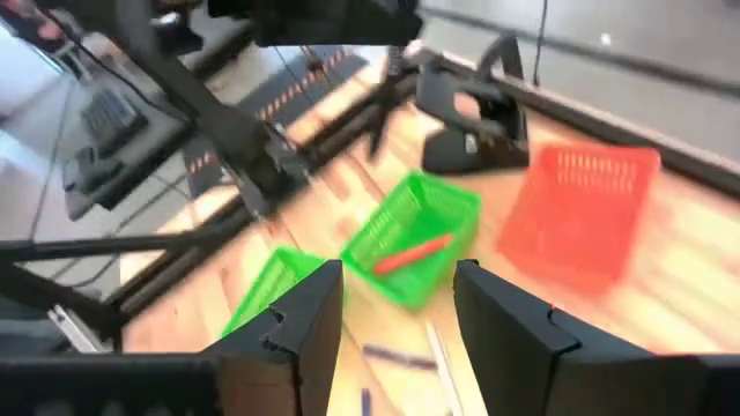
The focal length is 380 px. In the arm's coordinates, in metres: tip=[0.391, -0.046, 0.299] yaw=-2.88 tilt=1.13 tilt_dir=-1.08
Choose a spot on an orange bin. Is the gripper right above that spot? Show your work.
Orange bin: at (567, 238)
Where the gripper would land: below the image
Error right in the image ≈ 0.086 m
Error up in the image ≈ 0.188 m
Image right, in the arm's axes = (cos(yaw), sin(yaw)) = (cos(-2.88), sin(-2.88)) = (-0.966, -0.259)
Image up, in the arm's axes = (-sin(yaw), cos(yaw)) = (0.259, -0.966)
Move = error right · image right + error up · image up = 0.086 · (-0.966, -0.259) + 0.188 · (0.259, -0.966) = (-0.034, -0.204) m
New position = tip + move = (0.391, -0.046) + (-0.034, -0.204) = (0.357, -0.250) m
Distance to move = √((-0.034)² + (-0.204)²) = 0.207 m
Lined up (within 0.02 m)? 0.207 ≥ 0.02, so no
